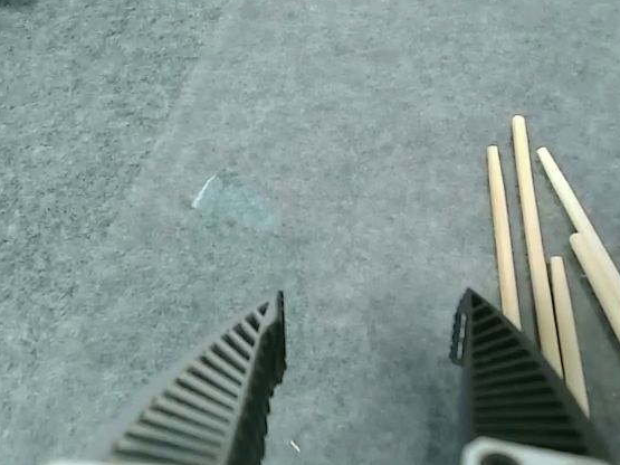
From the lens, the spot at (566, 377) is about 17.1cm away.
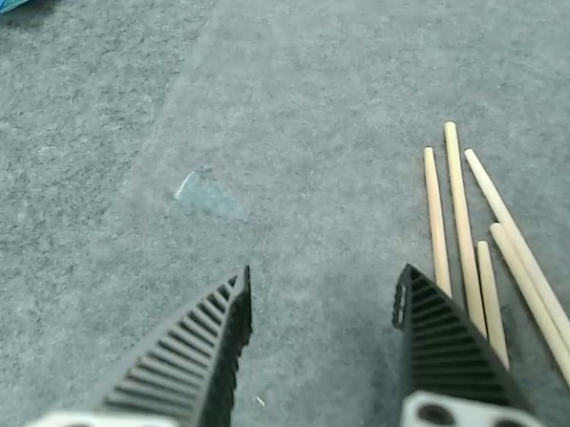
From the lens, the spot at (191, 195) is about 23.6cm away.
